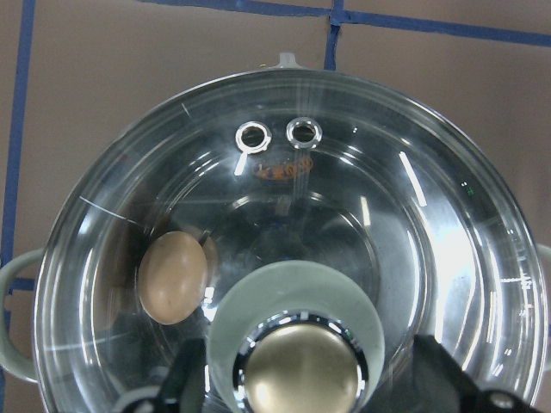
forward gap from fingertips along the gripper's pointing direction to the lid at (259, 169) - 105 mm.
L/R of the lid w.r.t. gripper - Left.
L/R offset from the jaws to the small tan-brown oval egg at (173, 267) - Left: 76 mm.
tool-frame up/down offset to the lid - Up: 70 mm.
